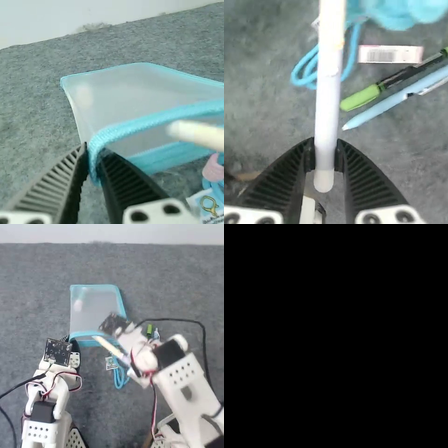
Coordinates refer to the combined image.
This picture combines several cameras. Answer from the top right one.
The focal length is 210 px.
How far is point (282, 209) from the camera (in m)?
0.08
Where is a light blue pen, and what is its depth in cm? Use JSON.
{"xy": [406, 93], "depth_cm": 21.7}
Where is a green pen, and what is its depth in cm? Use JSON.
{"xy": [396, 77], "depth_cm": 21.5}
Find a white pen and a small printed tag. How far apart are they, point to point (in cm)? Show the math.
White pen: pixel (329, 70), depth ≈ 10.8 cm
Small printed tag: pixel (389, 53), depth ≈ 19.9 cm
Offset in the image plane ≈ 6.3 cm
Depth offset = 19.9 - 10.8 = 9.1 cm
Distance = √(offset in the image plane² + depth offset²) = √(6.3² + 9.1²) = 11.1 cm
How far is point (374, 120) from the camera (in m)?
0.23
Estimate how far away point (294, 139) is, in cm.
23.2
